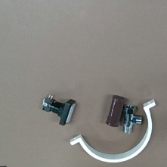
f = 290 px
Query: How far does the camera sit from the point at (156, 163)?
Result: 642 mm
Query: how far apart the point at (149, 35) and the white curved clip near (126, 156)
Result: 261 mm
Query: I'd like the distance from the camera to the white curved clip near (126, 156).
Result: 627 mm
